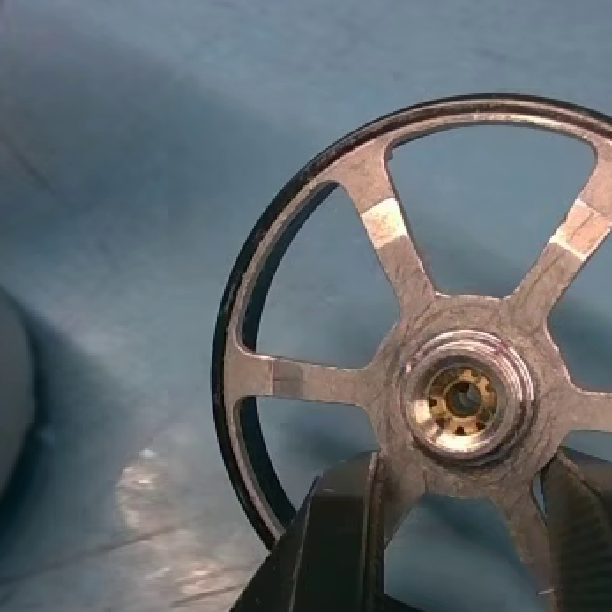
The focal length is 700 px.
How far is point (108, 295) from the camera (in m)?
0.160
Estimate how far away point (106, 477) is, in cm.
14.1
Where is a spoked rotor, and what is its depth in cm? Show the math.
Location: (500, 378)
Edge pixels: (477, 496), (553, 101)
Apparent size = sqrt((553 - 477)^2 + (496 - 101)^2) = 402 px
Physical size ≈ 5.4 cm
Depth = focal length * physical size / apparent size = 700 * 5.4 / 402 = 9.4 cm
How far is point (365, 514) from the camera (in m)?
0.078
